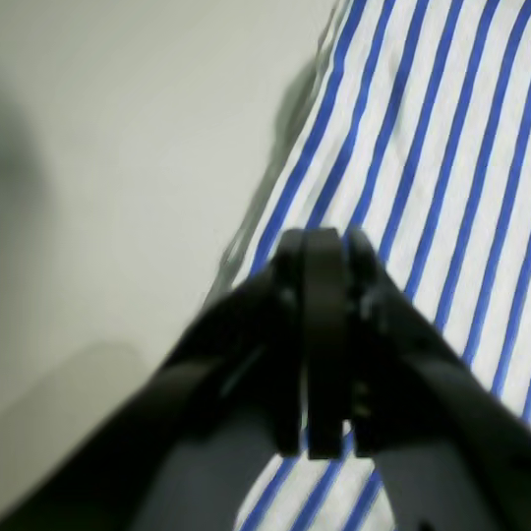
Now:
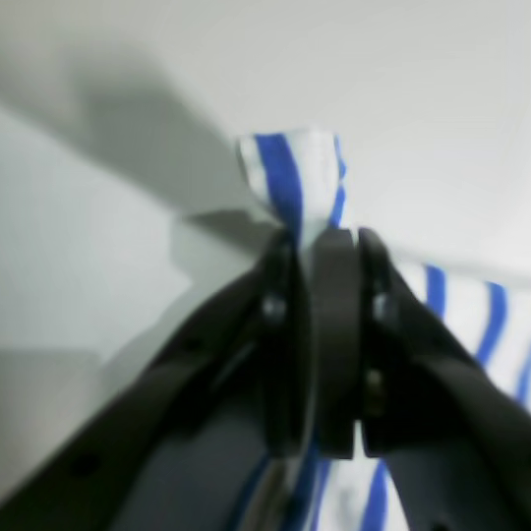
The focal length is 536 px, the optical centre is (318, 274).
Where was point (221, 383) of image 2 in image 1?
on the gripper
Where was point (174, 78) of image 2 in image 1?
out of view
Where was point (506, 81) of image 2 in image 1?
out of view
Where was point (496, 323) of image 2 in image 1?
out of view
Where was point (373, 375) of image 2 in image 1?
on the gripper
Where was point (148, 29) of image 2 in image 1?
out of view
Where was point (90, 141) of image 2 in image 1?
out of view
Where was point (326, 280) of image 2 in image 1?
on the gripper
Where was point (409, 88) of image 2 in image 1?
out of view
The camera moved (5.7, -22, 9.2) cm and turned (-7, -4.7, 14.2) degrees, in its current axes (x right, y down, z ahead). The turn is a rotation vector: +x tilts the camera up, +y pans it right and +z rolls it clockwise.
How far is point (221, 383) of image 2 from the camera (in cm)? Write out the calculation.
In image 1: it moves with the camera, so can't triangulate
Depth by eye ≈ 8.0 cm
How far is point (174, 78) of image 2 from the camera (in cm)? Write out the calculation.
In image 1: out of view, so can't triangulate
Depth by eye ≈ 16.4 cm
